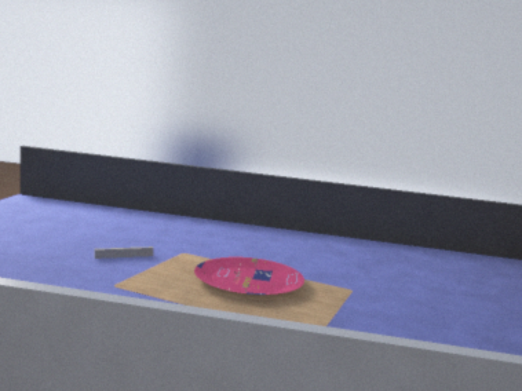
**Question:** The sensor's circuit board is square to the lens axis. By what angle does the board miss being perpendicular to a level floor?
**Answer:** 11°.

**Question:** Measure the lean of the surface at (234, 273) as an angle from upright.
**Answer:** 89°.

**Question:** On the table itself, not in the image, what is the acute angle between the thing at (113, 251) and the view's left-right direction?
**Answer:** 26°.

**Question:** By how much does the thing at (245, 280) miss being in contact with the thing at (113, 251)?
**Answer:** 130 mm.

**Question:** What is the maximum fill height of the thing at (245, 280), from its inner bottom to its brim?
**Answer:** 12 mm.

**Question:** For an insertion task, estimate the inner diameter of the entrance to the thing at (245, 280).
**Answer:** 222 mm.

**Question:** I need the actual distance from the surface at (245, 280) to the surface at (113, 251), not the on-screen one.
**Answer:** 300 mm.

